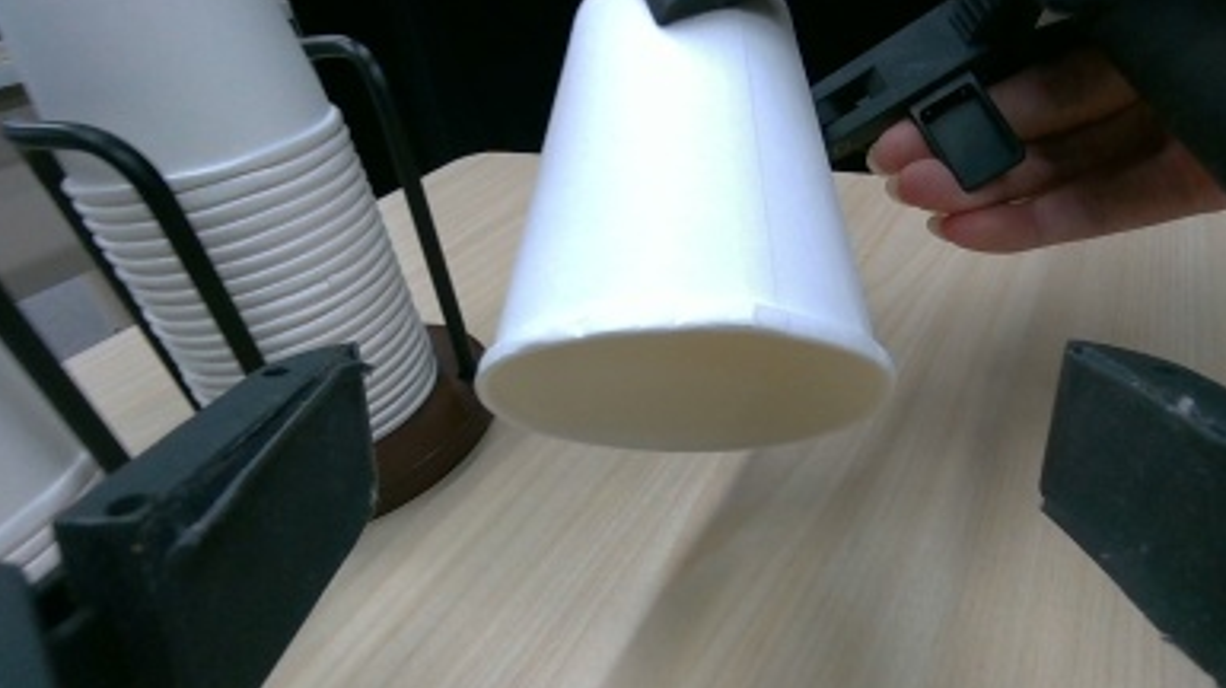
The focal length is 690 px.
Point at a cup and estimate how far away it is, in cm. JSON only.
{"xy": [686, 234], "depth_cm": 10.6}
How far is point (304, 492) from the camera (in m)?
0.071
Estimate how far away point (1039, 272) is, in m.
0.278
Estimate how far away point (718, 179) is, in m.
0.112
